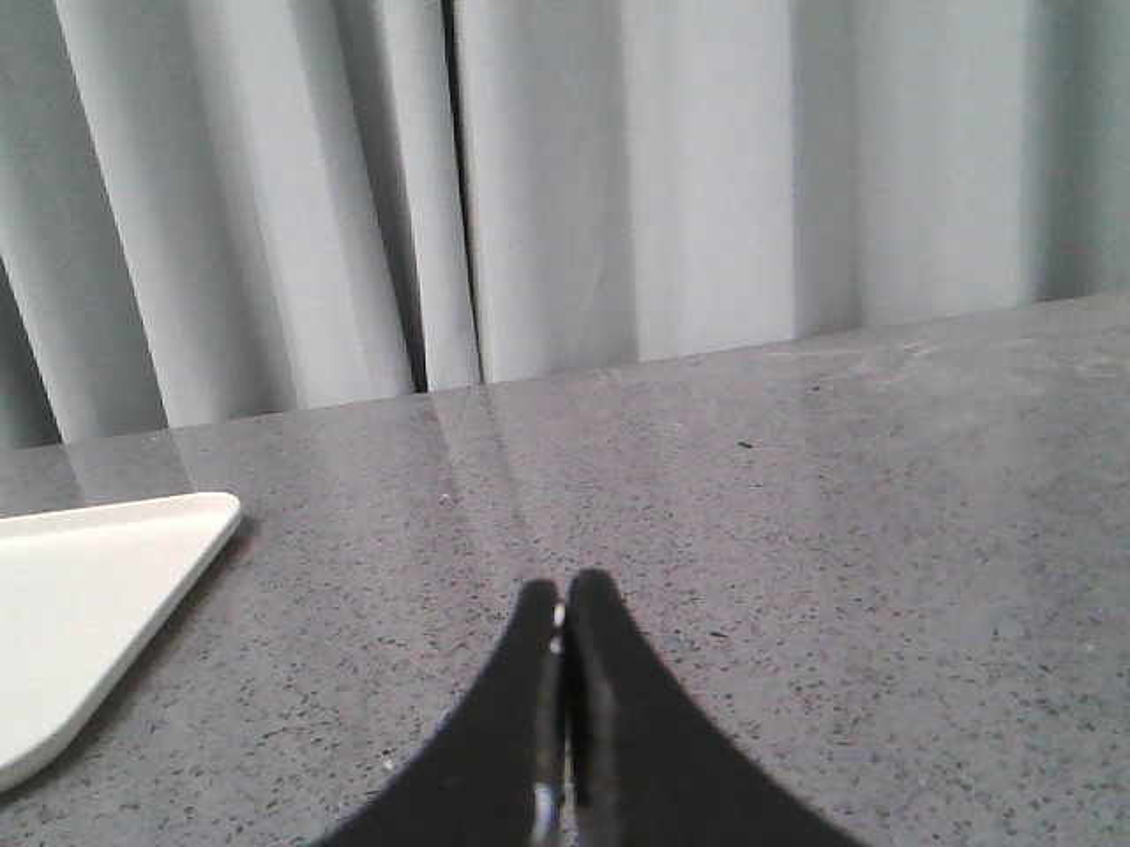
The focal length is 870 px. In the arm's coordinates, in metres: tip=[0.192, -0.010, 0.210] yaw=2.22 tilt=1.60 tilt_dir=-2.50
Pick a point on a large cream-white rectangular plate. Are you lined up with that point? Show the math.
Large cream-white rectangular plate: at (92, 577)
Where the gripper would land, going straight down: below the picture
Error right in the picture ≈ -0.254 m
Error up in the picture ≈ 0.272 m
Picture right, in the arm's axes = (cos(yaw), sin(yaw)) = (cos(2.22), sin(2.22)) = (-0.605, 0.797)
Picture up, in the arm's axes = (-sin(yaw), cos(yaw)) = (-0.797, -0.605)
Move = error right × picture right + error up × picture up = -0.254 × (-0.605, 0.797) + 0.272 × (-0.797, -0.605) = (-0.063, -0.367) m
Target = tip + move = (0.192, -0.010) + (-0.063, -0.367) = (0.129, -0.377) m
Length of the move = √((-0.063)² + (-0.367)²) = 0.372 m
Lined up (within 0.02 m)? 0.372 ≥ 0.02, so no
